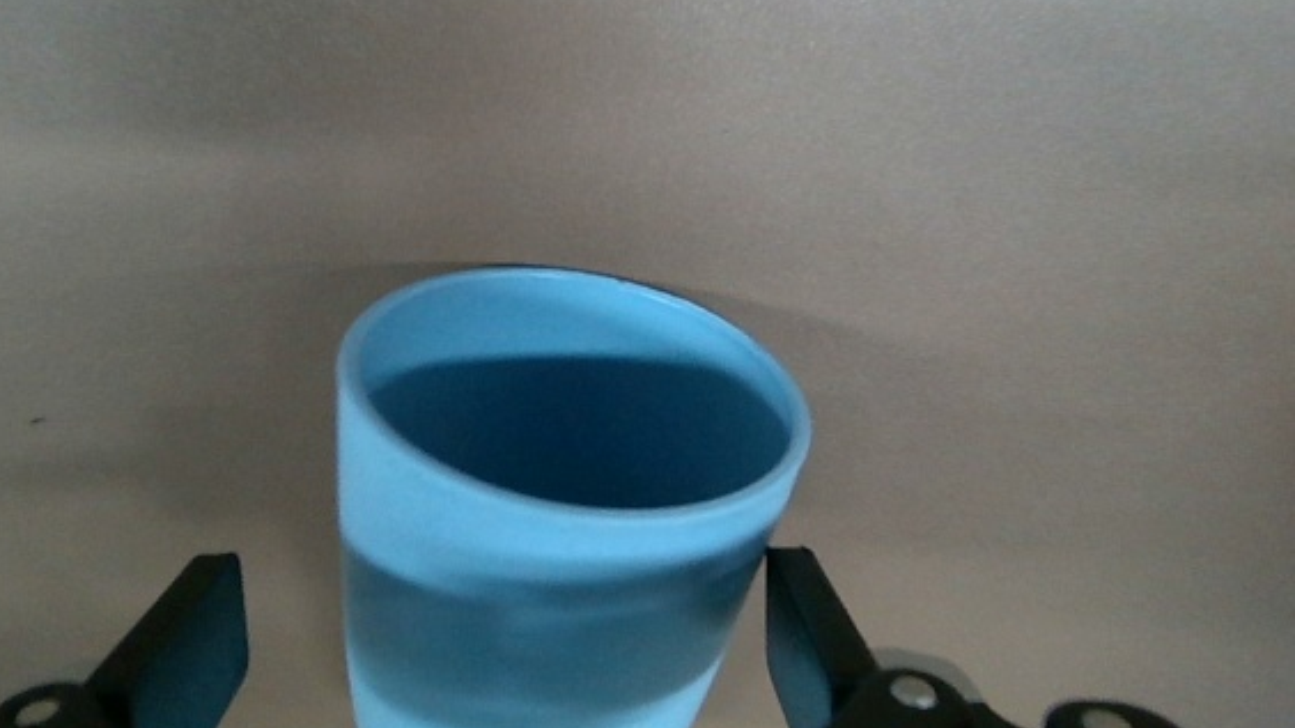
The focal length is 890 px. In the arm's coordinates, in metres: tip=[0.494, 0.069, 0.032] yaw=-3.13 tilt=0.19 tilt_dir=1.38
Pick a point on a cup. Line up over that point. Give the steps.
Cup: at (565, 545)
Going straight down, the gripper lands at: (507, 570)
Gap right in the picture ≈ 0.012 m
Gap up in the picture ≈ 0.028 m
Picture right, in the arm's axes = (cos(yaw), sin(yaw)) = (cos(-3.13), sin(-3.13)) = (-1.000, -0.012)
Picture up, in the arm's axes = (-sin(yaw), cos(yaw)) = (0.012, -1.000)
Move = gap right × picture right + gap up × picture up = 0.012 × (-1.000, -0.012) + 0.028 × (0.012, -1.000) = (-0.012, -0.028) m
Target = tip + move = (0.494, 0.069) + (-0.012, -0.028) = (0.482, 0.041) m
Length of the move = √((-0.012)² + (-0.028)²) = 0.030 m
Already lined up (within 0.02 m)? 0.030 ≥ 0.02, so no
